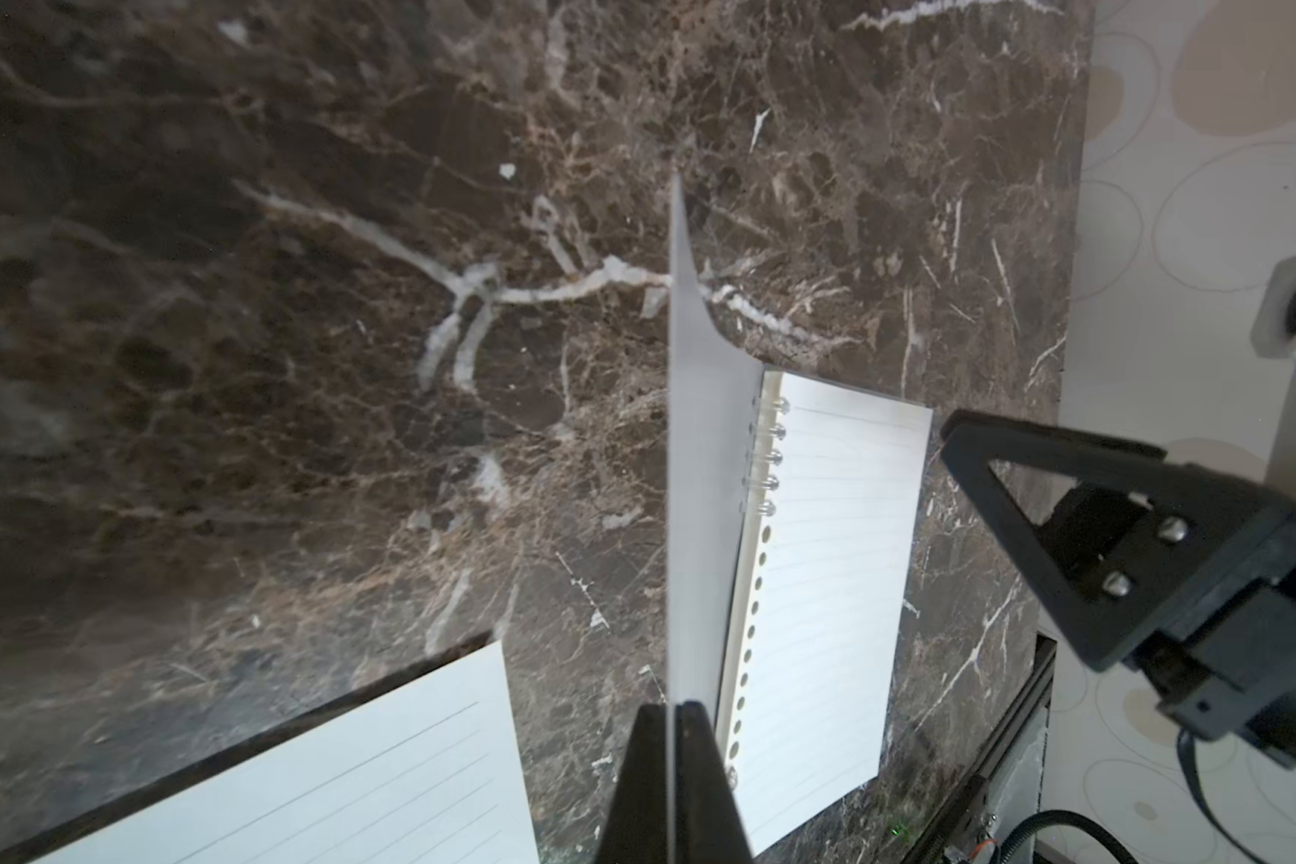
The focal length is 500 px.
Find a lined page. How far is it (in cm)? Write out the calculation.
Pixel: (818, 616)
Edge pixels: (782, 836), (851, 390)
Size in the image = sqrt((851 - 782)^2 + (836 - 390)^2) = 451 px
Physical size ≈ 20.9 cm
Depth = focal length * physical size / size in the image = 500 * 20.9 / 451 = 23.2 cm
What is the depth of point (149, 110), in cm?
9.1
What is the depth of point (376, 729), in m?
0.126
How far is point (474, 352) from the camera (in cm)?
13.1
